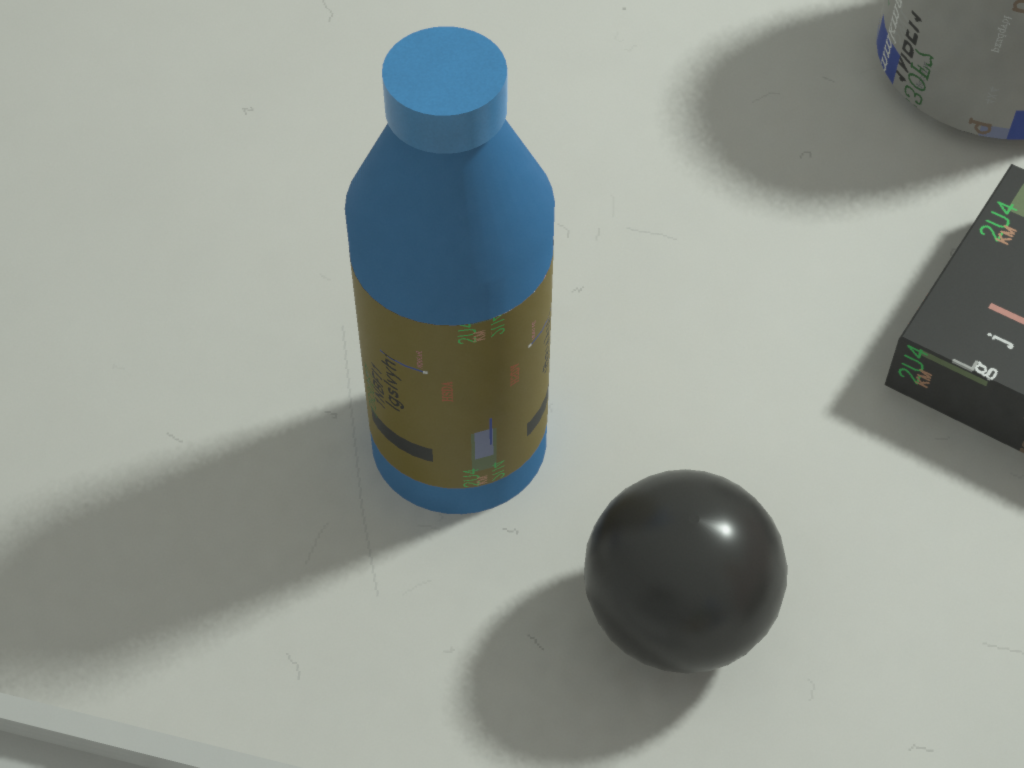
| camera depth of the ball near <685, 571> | 45.7 cm |
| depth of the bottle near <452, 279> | 43.6 cm |
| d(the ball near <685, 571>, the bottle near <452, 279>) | 9.9 cm |
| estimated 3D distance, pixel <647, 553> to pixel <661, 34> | 25.9 cm |
